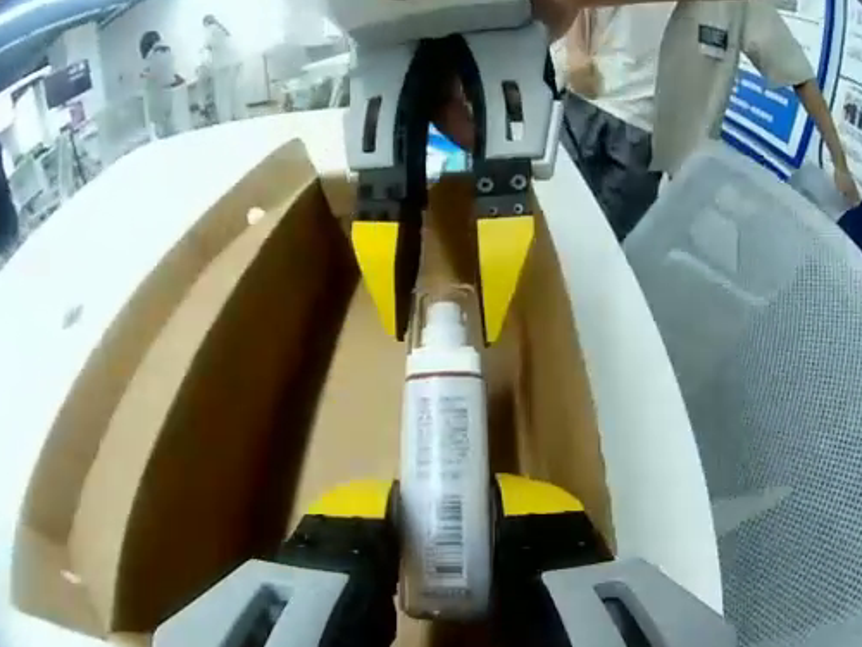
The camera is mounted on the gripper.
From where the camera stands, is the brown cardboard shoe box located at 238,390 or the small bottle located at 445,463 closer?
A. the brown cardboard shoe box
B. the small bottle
B.
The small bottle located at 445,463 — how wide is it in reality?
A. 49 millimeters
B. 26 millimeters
B.
